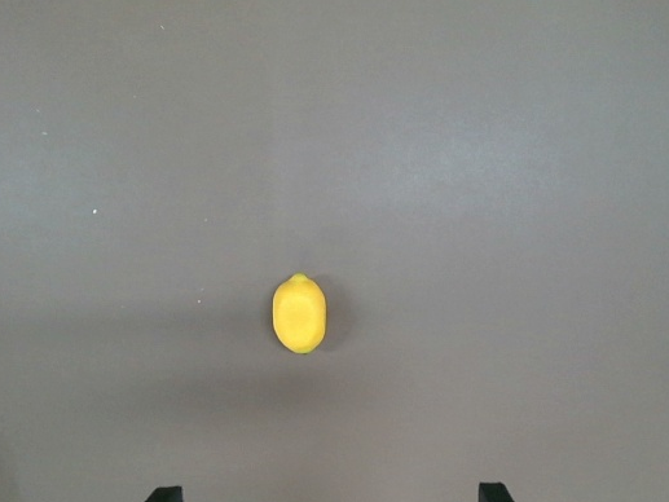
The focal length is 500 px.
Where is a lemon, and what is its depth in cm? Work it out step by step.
Pixel: (299, 312)
Edge pixels: (300, 273), (300, 353)
Apparent size = 353 - 273 = 80 px
Actual size ≈ 9.0 cm
Distance from the camera = focal length × actual size / apparent size = 500 × 9.0 / 80 = 56.2 cm
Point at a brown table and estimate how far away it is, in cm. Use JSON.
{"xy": [531, 167], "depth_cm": 57.2}
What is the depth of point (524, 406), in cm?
62.2
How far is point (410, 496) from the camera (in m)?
0.65
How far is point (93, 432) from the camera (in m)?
0.64
